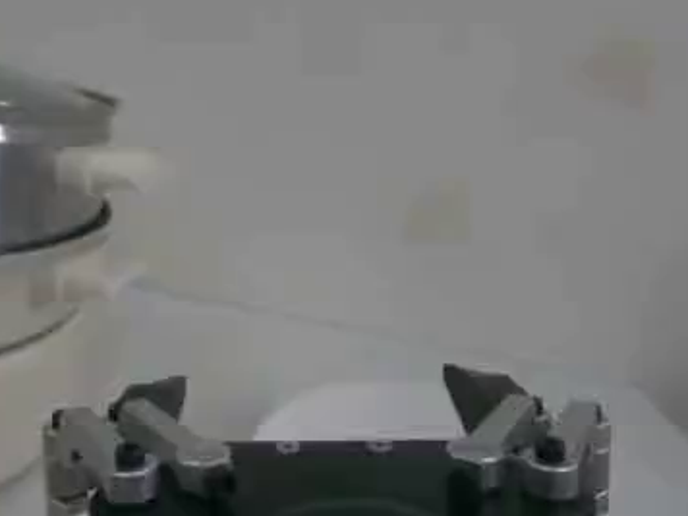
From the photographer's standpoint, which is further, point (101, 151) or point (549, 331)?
point (549, 331)

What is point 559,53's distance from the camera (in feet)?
2.00

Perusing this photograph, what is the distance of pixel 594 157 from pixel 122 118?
0.47 m

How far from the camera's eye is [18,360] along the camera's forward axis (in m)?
0.33

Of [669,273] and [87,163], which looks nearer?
[87,163]

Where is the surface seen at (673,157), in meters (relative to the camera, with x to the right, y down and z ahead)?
(0.312, -0.096, 0.631)

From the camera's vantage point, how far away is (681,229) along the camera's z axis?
65.0 cm

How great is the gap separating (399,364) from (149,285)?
278 millimetres

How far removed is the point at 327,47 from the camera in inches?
24.10

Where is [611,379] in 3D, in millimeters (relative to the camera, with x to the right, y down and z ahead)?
(278, 127, 696)

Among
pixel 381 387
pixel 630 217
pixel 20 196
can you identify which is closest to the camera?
pixel 20 196

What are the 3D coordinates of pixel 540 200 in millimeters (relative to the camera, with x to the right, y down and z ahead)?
(191, -57, 645)

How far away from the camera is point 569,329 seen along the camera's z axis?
2.234 feet

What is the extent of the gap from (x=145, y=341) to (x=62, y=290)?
0.26 metres

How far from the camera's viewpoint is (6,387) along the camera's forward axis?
1.056 feet

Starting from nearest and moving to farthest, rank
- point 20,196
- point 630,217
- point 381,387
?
1. point 20,196
2. point 381,387
3. point 630,217

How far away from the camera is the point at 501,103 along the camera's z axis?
24.43 inches

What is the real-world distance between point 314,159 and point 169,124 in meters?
0.15

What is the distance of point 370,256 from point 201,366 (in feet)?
0.69

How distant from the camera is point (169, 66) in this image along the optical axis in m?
0.62

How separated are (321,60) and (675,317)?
43.9cm

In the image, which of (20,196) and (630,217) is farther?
(630,217)

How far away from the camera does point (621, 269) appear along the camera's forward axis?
662mm
